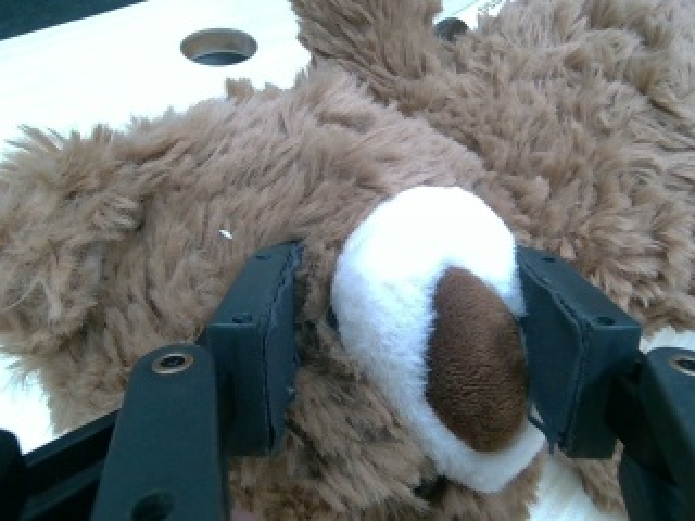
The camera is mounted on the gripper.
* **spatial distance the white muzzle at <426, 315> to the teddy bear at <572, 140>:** 0.10 m
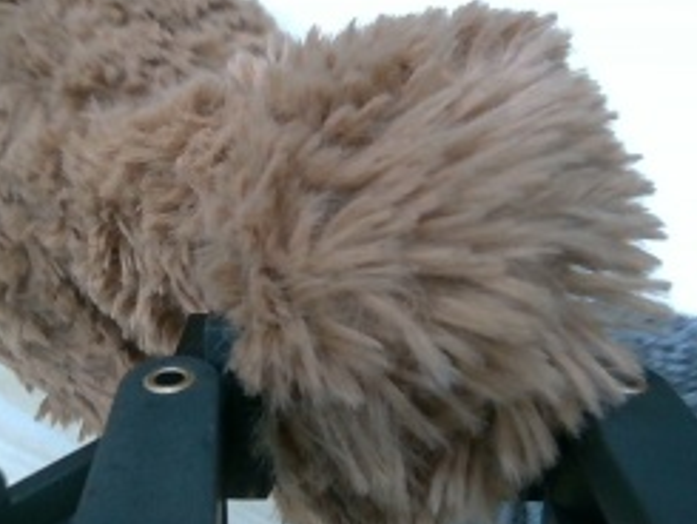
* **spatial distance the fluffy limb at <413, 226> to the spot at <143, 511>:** 0.04 m
